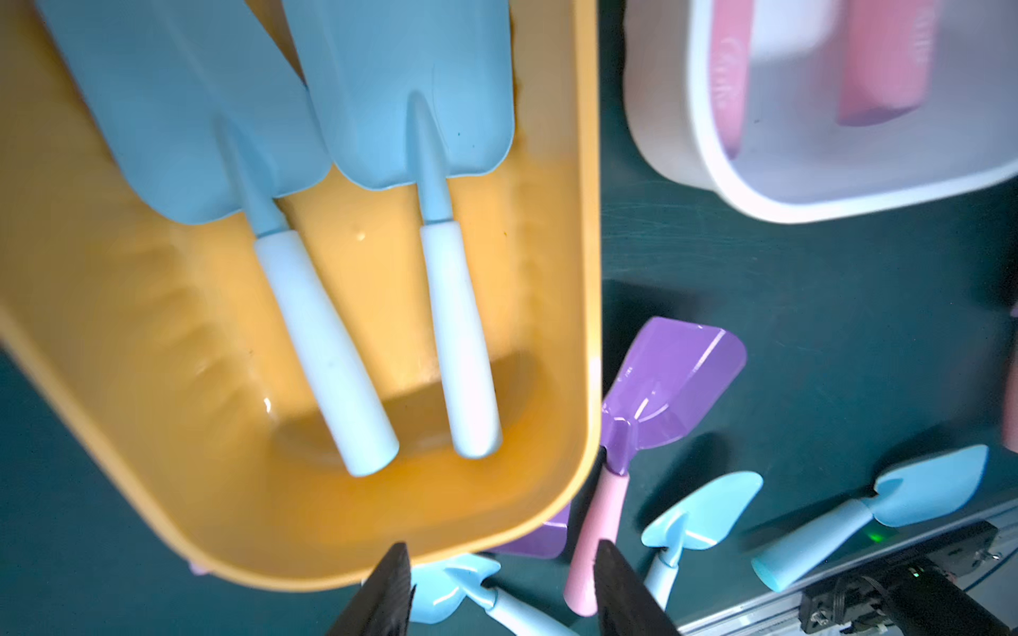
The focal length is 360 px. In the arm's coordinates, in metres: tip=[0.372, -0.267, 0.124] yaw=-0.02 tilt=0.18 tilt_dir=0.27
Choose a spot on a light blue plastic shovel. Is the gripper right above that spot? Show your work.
Light blue plastic shovel: at (408, 64)
Spot straight below the gripper: (474, 378)
Gap right in the picture ~ -0.018 m
Gap up in the picture ~ 0.117 m
Picture right, in the arm's axes = (cos(yaw), sin(yaw)) = (cos(-0.02), sin(-0.02)) = (1.000, -0.020)
Picture up, in the arm's axes = (-sin(yaw), cos(yaw)) = (0.020, 1.000)
Move = gap right * picture right + gap up * picture up = -0.018 * (1.000, -0.020) + 0.117 * (0.020, 1.000) = (-0.016, 0.117) m
Goal = tip + move = (0.372, -0.267) + (-0.016, 0.117) = (0.356, -0.150) m
Length of the move = sqrt((-0.016)**2 + 0.117**2) = 0.118 m
Lined up (within 0.02 m)? 0.118 >= 0.02, so no
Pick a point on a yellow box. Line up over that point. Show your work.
Yellow box: at (143, 329)
Spot straight below the gripper: (474, 378)
Gap right in the picture ~ -0.119 m
Gap up in the picture ~ 0.035 m
Picture right, in the arm's axes = (cos(yaw), sin(yaw)) = (cos(-0.02), sin(-0.02)) = (1.000, -0.020)
Picture up, in the arm's axes = (-sin(yaw), cos(yaw)) = (0.020, 1.000)
Move = gap right * picture right + gap up * picture up = -0.119 * (1.000, -0.020) + 0.035 * (0.020, 1.000) = (-0.118, 0.037) m
Goal = tip + move = (0.372, -0.267) + (-0.118, 0.037) = (0.254, -0.230) m
Length of the move = sqrt((-0.118)**2 + 0.037**2) = 0.124 m
Lined up before moving (within 0.02 m)? 0.124 >= 0.02, so no
